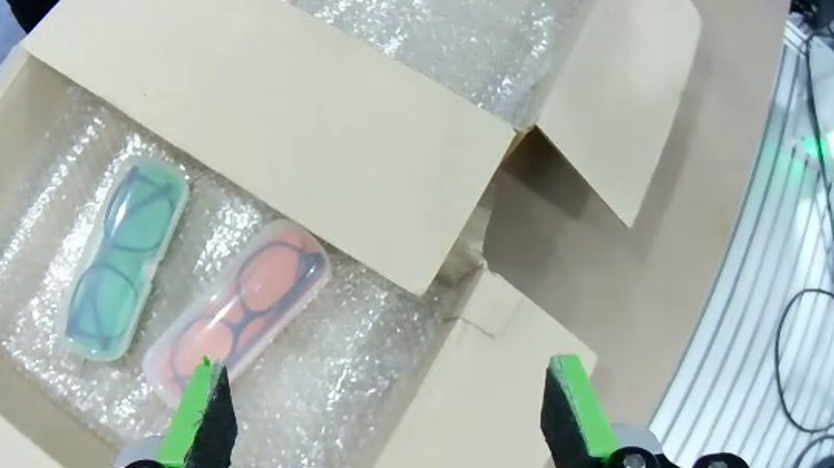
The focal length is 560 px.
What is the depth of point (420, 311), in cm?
40.5
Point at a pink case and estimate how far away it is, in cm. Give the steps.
Position in the image: (281, 267)
Endpoints: (208, 288), (267, 345)
Size in pixels = √((267 - 208)² + (345 - 288)²) = 82 px
True size ≈ 6.3 cm
Distance from the camera = focal length · true size / size in pixels = 560 · 6.3 / 82 = 43.0 cm
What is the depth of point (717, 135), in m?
0.475
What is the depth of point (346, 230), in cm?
33.6
